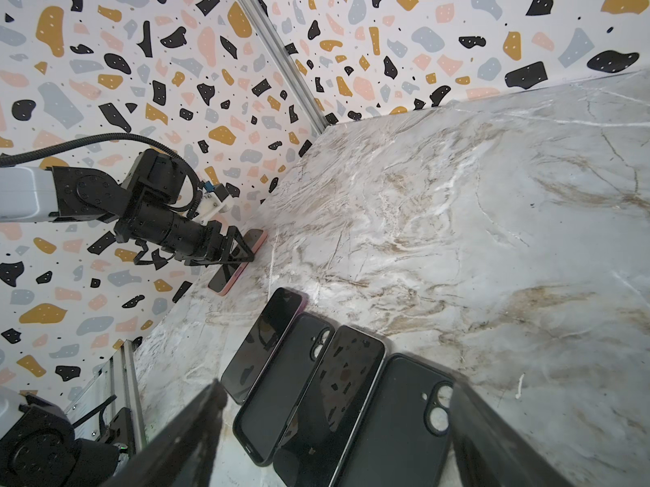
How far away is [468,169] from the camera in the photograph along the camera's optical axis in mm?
374

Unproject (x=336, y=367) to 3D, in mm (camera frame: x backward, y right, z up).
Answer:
(-295, 13, -124)

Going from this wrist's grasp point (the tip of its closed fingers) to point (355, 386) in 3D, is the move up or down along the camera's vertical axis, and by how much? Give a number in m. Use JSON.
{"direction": "down", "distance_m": 0.083}

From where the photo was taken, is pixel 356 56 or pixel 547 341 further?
pixel 356 56

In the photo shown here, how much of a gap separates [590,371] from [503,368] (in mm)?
54

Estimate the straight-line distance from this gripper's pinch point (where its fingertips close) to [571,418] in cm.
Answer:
19.5

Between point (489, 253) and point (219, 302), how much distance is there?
1.495 feet

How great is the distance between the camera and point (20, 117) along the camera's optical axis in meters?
0.502

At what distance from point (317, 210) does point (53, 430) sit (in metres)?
0.443

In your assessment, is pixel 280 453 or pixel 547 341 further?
pixel 280 453

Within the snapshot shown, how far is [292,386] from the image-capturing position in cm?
31.6

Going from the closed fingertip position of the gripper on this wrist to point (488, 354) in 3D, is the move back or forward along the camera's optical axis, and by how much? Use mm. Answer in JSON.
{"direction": "forward", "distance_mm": 134}

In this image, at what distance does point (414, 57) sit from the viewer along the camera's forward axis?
1.703 feet

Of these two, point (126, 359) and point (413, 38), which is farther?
point (126, 359)

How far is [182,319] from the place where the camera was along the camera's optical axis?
0.564 metres

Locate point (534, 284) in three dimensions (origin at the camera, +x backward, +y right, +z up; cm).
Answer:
(-24.1, 19.1, -3.5)

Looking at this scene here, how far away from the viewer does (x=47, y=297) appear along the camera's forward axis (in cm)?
56.0

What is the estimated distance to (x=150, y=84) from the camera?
23.46 inches

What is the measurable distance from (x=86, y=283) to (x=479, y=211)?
2.429 ft

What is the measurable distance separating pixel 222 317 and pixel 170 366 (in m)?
0.117

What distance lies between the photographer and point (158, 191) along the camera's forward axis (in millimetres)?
432

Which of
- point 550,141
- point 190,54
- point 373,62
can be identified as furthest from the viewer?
point 190,54

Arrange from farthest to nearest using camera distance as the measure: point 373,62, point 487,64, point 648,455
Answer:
point 373,62, point 487,64, point 648,455

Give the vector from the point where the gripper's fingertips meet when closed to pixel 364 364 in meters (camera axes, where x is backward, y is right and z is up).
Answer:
(-0.183, 0.038, -0.065)

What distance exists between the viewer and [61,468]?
0.326m

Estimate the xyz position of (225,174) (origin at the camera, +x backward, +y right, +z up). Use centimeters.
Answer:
(-71.4, -25.3, 16.7)

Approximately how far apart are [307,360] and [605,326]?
0.898ft
